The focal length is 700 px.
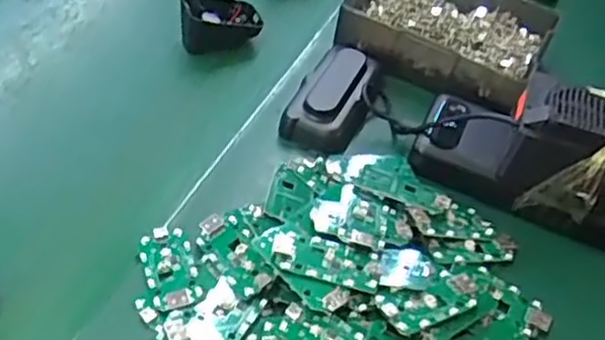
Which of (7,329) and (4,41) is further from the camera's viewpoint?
(4,41)

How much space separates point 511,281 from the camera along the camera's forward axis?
18.09 inches

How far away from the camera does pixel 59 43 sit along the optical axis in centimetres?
58.0

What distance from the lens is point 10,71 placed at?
555 millimetres

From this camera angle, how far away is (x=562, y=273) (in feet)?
1.559

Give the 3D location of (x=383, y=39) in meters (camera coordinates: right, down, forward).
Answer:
(0.064, -0.105, 0.570)

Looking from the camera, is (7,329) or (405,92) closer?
(7,329)

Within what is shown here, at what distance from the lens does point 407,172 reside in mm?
505

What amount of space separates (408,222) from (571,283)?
0.366 ft

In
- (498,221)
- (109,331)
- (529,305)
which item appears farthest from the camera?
(498,221)

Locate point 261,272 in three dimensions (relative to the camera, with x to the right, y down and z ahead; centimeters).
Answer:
(-2.5, 6.1, 41.5)

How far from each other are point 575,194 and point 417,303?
0.457 ft

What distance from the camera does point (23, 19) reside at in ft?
1.966

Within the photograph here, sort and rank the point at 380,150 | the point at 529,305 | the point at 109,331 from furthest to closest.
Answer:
the point at 380,150 > the point at 529,305 > the point at 109,331

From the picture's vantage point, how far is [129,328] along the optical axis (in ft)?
1.301

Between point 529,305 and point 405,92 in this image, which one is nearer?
point 529,305

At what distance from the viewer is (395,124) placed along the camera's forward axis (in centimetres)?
53.8

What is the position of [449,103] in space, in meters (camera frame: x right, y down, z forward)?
(0.110, -0.051, 0.542)

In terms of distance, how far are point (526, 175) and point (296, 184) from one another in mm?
153

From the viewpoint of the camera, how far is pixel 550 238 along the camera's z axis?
49.8 cm

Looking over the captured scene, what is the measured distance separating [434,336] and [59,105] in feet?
1.102

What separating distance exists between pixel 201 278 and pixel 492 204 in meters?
0.218

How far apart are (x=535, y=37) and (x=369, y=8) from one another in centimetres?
14.4
